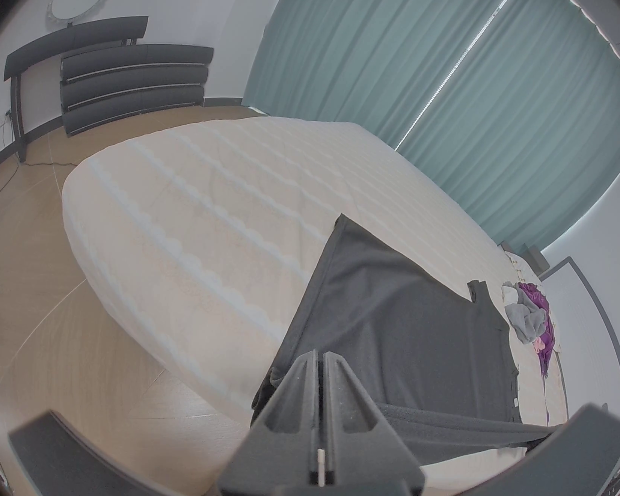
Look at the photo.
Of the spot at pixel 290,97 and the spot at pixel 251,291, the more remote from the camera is the spot at pixel 290,97.
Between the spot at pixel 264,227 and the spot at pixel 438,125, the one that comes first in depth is the spot at pixel 264,227.
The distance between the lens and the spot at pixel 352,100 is 139 cm.
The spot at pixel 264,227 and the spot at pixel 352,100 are 171 cm apart.
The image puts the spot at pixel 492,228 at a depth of 125 cm.
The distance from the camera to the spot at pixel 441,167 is 125 cm.
